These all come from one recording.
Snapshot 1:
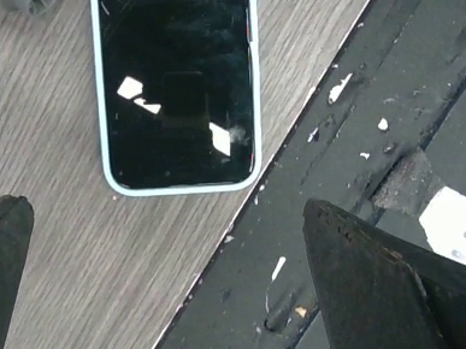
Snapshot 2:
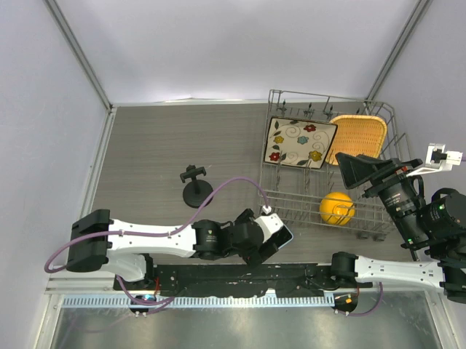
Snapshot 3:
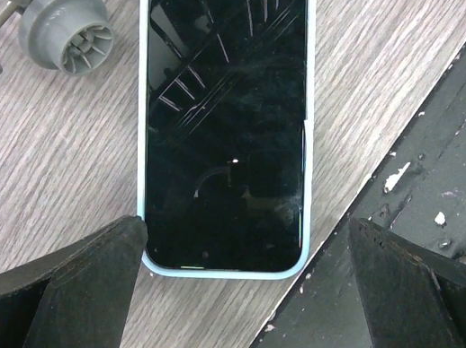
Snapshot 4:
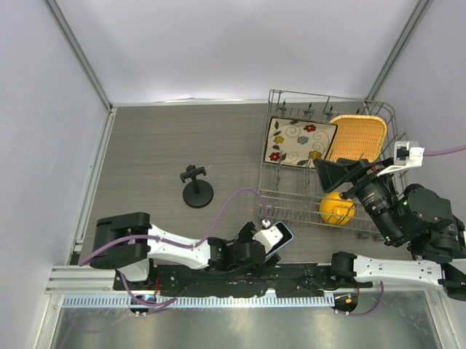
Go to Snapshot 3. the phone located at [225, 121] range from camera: 153mm
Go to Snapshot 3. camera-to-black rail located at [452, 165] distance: 162mm
